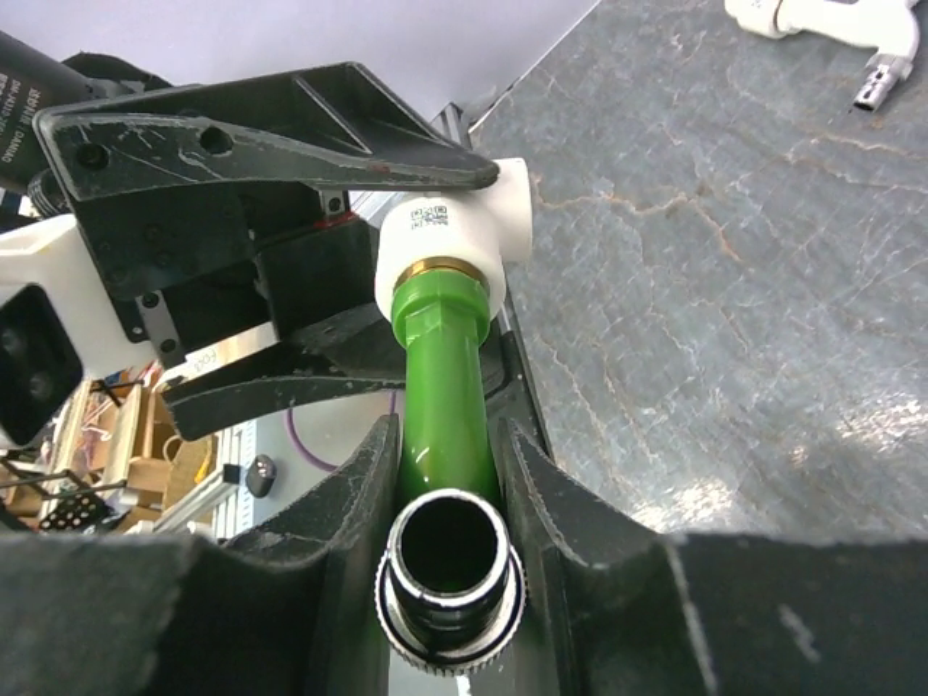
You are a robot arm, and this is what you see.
the white faucet at column 885, row 25 distance along gripper axis ... 11 inches
the white faucet at column 885, row 25 horizontal offset from tool tip ... right by 10 inches
